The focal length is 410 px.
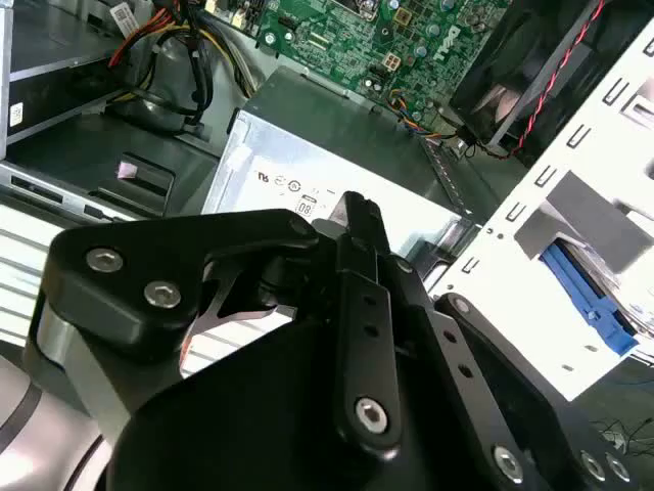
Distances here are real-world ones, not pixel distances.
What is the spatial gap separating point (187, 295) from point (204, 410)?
0.076 feet

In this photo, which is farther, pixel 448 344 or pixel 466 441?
pixel 448 344

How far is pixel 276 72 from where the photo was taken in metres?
0.300

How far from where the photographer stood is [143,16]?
28.0 cm

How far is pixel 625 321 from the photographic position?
0.276m

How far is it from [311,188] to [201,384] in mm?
162

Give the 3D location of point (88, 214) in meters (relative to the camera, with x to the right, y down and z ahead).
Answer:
(-0.131, -0.016, 0.221)

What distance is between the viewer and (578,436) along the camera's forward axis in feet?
0.270

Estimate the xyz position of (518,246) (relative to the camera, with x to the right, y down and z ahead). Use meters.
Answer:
(0.198, 0.003, 0.414)

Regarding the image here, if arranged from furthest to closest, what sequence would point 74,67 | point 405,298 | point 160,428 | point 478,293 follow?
1. point 478,293
2. point 74,67
3. point 405,298
4. point 160,428

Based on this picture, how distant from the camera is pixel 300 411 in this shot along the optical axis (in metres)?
0.069

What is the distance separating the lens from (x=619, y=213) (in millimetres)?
289

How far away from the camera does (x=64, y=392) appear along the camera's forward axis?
82mm

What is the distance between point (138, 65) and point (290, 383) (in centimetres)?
32.8

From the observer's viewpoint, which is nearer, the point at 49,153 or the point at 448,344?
the point at 448,344

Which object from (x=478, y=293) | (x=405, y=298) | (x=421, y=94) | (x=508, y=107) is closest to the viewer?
(x=405, y=298)

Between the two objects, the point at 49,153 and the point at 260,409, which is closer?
the point at 260,409

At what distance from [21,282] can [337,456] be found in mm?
269

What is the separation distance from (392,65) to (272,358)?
285mm

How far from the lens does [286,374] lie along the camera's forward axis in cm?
7.4

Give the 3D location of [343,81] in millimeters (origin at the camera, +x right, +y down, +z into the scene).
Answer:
(14, -128, 320)

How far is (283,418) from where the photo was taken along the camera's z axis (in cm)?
6.6

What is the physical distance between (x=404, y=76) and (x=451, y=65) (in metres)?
0.036
